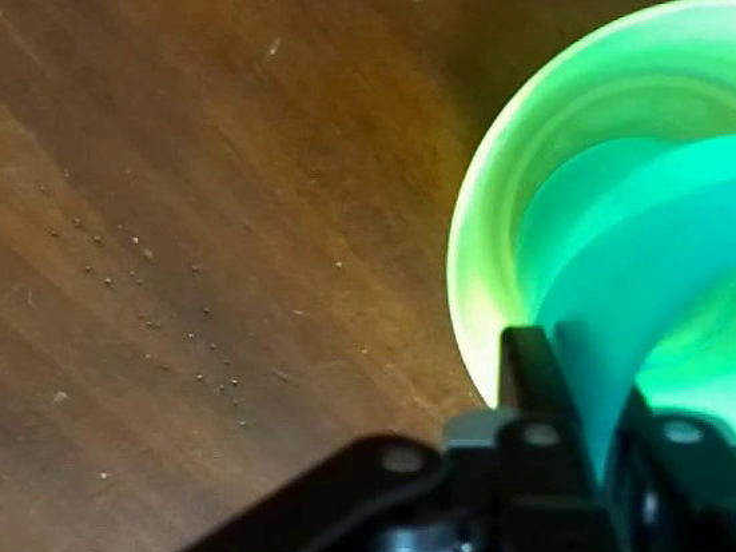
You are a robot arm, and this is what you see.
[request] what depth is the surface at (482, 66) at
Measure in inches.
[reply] It's roughly 10.2 inches from the lens.
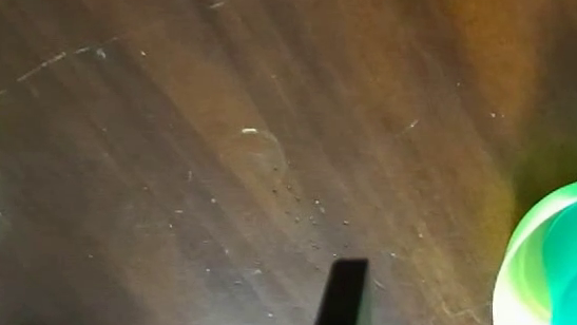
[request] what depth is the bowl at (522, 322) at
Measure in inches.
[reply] It's roughly 14.9 inches from the lens.
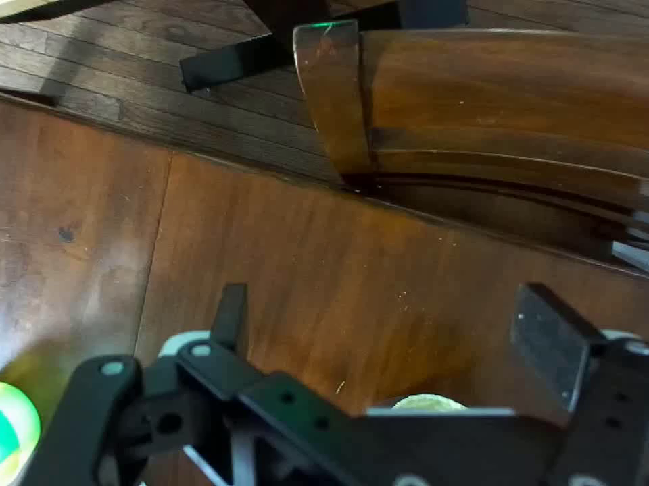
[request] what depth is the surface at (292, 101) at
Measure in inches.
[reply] It's roughly 46.5 inches from the lens.
